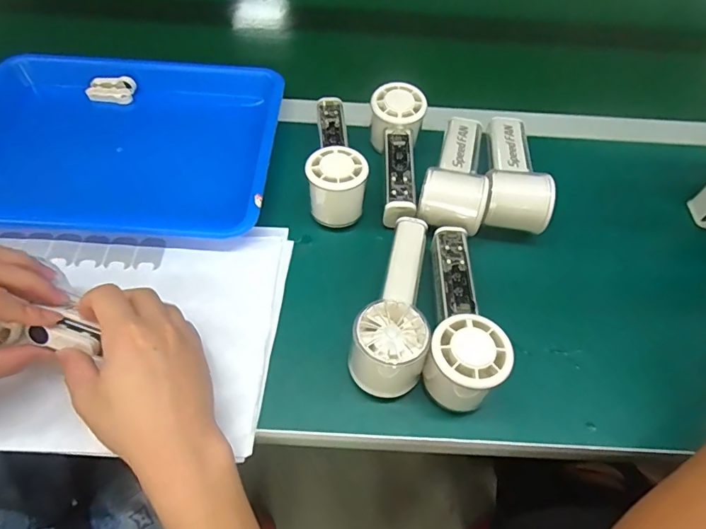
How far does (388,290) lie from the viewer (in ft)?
1.188

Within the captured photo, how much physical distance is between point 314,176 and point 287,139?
121 mm

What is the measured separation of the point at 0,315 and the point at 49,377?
0.086m

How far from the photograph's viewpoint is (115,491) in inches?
18.10

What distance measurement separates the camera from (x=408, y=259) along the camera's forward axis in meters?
0.385

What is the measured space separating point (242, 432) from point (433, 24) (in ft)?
1.962

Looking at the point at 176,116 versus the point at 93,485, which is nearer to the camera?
the point at 93,485

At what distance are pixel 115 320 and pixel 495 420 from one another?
11.24 inches

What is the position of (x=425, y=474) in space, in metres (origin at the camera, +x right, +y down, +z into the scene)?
(0.153, 0.447, 0.945)

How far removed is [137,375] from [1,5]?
715 mm

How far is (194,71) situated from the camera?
0.526m

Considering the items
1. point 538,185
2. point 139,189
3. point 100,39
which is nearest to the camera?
point 538,185

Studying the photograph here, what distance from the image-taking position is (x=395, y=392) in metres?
0.349

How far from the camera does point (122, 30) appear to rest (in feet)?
2.450

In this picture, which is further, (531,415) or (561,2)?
(561,2)

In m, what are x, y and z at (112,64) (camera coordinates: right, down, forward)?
(-0.286, -0.238, 0.528)

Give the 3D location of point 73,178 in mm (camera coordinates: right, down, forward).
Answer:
(-357, -110, 570)

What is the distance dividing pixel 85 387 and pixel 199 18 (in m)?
0.717

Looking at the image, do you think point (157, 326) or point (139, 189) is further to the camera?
point (139, 189)

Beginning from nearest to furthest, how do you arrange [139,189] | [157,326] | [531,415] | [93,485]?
[157,326], [531,415], [93,485], [139,189]

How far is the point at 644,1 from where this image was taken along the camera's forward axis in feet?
2.510

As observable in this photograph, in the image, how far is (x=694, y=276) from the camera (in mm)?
426

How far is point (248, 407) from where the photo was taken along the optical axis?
1.125 ft
